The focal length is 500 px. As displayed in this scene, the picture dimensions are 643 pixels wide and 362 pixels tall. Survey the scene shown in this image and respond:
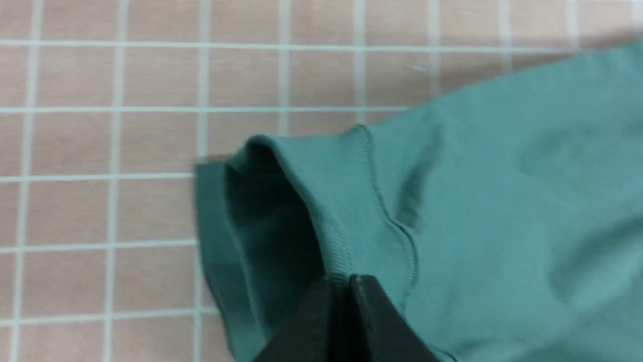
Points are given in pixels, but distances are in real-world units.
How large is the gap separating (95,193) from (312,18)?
16.2cm

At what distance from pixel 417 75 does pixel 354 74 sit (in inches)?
1.57

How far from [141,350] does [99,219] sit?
7.6 centimetres

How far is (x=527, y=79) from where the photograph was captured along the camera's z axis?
0.292 metres

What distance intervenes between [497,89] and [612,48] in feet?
0.313

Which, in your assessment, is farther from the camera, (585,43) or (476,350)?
(585,43)

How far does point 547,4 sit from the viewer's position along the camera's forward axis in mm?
323

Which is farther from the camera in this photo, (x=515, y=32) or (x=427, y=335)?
(x=515, y=32)

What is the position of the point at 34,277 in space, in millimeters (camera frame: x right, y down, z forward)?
(-155, 52, 272)

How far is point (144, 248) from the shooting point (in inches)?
11.01

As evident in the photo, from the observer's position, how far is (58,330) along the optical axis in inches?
10.64

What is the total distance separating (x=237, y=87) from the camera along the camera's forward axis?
0.973ft

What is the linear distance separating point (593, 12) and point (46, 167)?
0.348 m

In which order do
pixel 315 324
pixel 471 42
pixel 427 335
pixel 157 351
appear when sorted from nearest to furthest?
pixel 315 324 → pixel 427 335 → pixel 157 351 → pixel 471 42

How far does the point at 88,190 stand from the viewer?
0.281 m

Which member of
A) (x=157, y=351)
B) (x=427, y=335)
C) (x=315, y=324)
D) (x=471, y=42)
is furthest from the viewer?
(x=471, y=42)

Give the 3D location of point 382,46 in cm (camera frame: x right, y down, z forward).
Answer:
(3.8, -8.3, 30.9)

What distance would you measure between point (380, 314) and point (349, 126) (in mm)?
214

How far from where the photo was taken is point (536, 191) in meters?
0.276

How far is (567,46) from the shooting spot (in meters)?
0.320

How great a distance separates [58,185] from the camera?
280mm

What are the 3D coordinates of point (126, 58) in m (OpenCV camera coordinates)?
(-0.113, -0.071, 0.292)

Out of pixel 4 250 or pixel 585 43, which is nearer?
pixel 4 250
